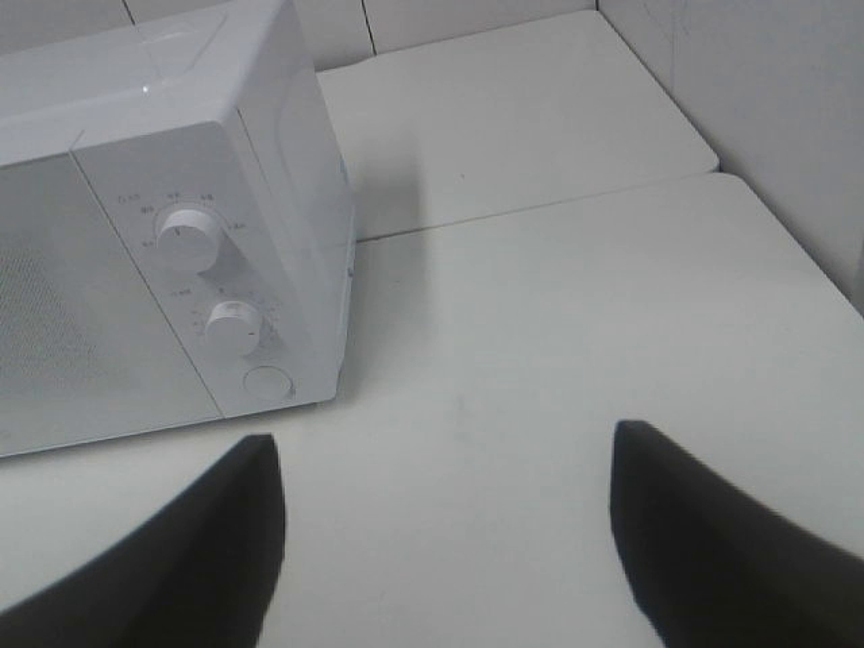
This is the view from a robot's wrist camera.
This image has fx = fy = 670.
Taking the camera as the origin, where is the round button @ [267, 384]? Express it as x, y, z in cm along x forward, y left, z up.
48.1, 11.7, -6.0
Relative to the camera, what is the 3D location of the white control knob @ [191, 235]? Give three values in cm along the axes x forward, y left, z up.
39.3, 14.0, 3.7
